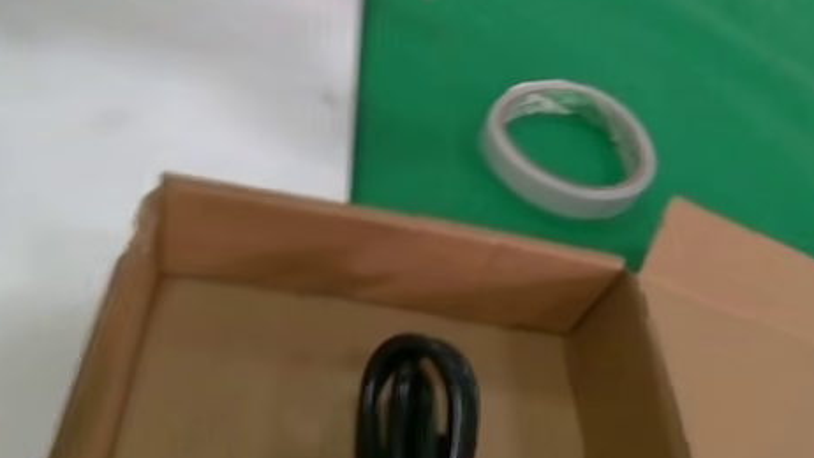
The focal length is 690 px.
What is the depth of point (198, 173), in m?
0.309
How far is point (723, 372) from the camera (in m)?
0.262
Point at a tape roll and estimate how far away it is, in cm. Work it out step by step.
Position in the image: (568, 199)
Opposite edges: (491, 109), (647, 187)
Size in pixels = sqrt((647 - 491)**2 + (187 - 109)**2) = 174 px
True size ~ 9.1 cm
Depth = focal length * true size / size in pixels = 690 * 9.1 / 174 = 36.1 cm
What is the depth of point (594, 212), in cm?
35.0
